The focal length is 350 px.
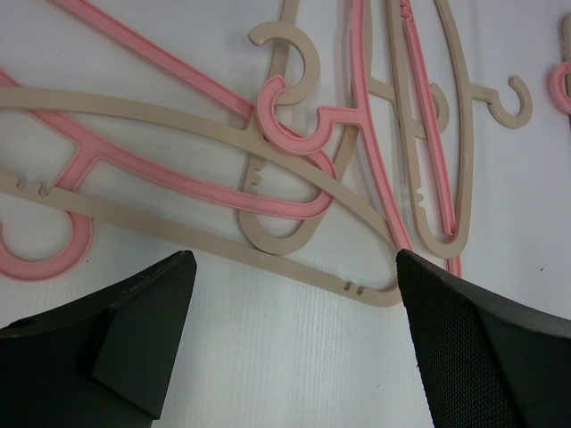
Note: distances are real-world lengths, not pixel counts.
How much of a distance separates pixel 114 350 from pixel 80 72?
299 millimetres

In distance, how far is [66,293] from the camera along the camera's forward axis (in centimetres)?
27.4

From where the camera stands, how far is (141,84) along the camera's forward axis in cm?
31.4

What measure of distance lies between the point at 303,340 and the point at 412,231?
170 millimetres

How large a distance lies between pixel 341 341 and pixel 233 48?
311 mm

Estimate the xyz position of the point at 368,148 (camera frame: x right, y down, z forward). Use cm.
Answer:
(8.0, -6.8, 35.6)

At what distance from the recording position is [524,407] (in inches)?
2.65

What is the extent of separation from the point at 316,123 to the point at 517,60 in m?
0.34

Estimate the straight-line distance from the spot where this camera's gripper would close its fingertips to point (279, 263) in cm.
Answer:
18.3

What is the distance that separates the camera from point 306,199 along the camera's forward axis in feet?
1.15

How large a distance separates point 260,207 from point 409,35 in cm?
29.0

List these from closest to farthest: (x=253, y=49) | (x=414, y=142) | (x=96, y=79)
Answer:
1. (x=96, y=79)
2. (x=253, y=49)
3. (x=414, y=142)

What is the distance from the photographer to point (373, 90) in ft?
1.29

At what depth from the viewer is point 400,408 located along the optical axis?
0.35 meters

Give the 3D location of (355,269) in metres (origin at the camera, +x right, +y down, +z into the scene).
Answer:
(0.067, 0.057, 0.358)

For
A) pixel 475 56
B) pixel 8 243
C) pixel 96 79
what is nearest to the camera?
pixel 8 243

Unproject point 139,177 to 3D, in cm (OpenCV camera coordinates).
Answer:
(-13.1, -3.2, 30.3)

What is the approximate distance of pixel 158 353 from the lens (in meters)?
0.11

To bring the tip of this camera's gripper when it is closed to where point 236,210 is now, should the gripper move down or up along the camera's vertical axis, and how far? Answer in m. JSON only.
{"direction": "up", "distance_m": 0.023}

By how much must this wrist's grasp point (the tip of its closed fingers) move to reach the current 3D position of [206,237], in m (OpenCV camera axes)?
(-0.076, 0.001, 0.162)

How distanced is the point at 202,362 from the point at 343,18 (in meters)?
0.39

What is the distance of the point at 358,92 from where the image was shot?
0.37m

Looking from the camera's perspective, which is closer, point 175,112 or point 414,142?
point 175,112

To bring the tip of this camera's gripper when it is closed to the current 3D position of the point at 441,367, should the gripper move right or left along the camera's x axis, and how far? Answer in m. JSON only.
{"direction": "right", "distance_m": 0.045}

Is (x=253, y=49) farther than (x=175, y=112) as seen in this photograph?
Yes

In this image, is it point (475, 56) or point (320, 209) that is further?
point (475, 56)

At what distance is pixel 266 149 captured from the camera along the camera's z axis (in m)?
0.32
